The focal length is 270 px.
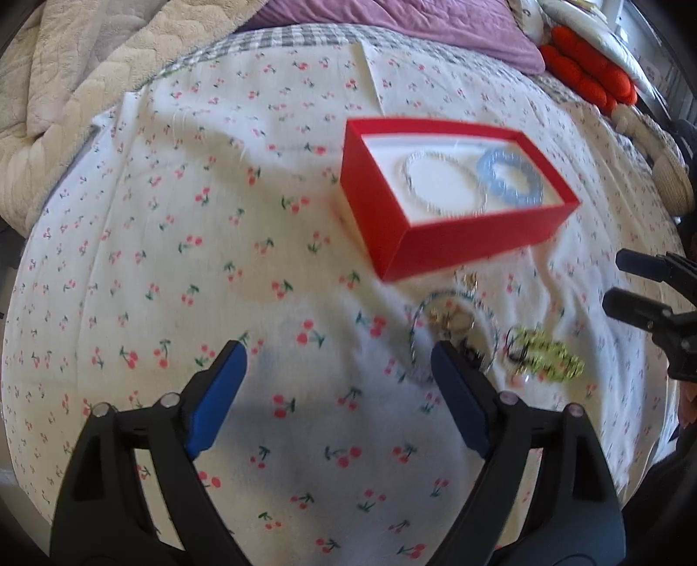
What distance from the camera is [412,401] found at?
0.434ft

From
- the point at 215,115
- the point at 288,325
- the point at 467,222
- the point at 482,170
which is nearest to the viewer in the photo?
the point at 467,222

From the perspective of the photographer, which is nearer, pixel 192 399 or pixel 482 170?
pixel 192 399

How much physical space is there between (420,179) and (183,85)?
0.310m

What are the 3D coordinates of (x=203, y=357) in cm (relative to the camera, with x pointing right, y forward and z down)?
(-7.5, 13.3, 4.7)

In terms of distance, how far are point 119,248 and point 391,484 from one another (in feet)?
0.817

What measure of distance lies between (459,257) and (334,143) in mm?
139

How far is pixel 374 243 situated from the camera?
154mm

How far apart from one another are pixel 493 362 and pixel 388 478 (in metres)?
0.094

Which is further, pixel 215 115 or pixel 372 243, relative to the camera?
pixel 215 115

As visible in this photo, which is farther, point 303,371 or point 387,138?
point 387,138

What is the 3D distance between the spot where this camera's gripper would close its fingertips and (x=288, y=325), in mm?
31

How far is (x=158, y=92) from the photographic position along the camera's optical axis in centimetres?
22.3

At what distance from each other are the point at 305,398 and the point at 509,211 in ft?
0.491

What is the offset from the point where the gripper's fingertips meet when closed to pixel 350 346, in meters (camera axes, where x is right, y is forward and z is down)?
(0.007, 0.012, 0.004)

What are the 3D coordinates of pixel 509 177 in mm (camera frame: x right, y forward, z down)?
(134, 168, -76)

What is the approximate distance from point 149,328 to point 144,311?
0.045ft

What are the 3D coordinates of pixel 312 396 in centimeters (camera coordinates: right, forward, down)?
(-1.3, 12.9, 6.3)

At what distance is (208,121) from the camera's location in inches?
7.60

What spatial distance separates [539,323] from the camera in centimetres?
15.5

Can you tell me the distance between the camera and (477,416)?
0.066 metres

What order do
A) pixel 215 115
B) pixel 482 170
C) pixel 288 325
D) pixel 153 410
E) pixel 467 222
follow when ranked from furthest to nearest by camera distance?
1. pixel 215 115
2. pixel 482 170
3. pixel 288 325
4. pixel 467 222
5. pixel 153 410

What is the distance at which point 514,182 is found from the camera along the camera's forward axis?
16.6 cm

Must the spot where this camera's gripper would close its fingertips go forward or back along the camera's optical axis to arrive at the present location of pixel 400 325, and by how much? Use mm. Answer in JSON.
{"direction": "forward", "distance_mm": 20}

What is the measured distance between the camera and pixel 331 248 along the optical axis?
0.160m

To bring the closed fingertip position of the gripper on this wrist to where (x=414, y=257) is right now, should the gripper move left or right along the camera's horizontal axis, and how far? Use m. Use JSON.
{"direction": "right", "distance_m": 0.042}

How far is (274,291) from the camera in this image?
0.152 m
